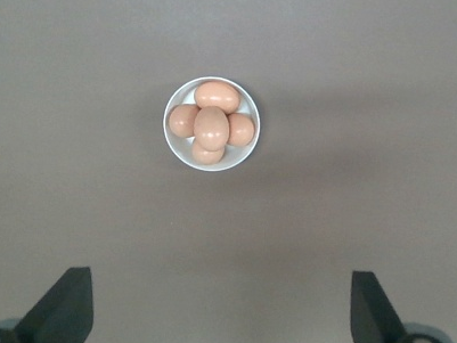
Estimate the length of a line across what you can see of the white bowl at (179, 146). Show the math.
Actual size ≈ 12.0 cm
Opposite edges: (163, 123), (259, 123)
Apparent size = 259 − 163 = 96 px
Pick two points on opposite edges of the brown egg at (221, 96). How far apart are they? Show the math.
Actual size ≈ 5.4 cm
Opposite edges: (196, 91), (240, 101)
Apparent size = √((240 − 196)² + (101 − 91)²) = 45 px
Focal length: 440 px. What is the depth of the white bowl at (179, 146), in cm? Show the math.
Distance from the camera = focal length × actual size / apparent size = 440 × 12.0 / 96 = 55.0 cm
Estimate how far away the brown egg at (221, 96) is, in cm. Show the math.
Distance from the camera = focal length × actual size / apparent size = 440 × 5.4 / 45 = 52.8 cm
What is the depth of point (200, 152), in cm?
54.0
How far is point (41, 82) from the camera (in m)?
0.581
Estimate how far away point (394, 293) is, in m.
0.628
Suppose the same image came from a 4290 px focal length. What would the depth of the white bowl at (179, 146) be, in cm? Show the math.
Distance from the camera = focal length × actual size / apparent size = 4290 × 12.0 / 96 = 536.2 cm
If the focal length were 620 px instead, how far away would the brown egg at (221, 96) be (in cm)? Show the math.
Distance from the camera = focal length × actual size / apparent size = 620 × 5.4 / 45 = 74.4 cm
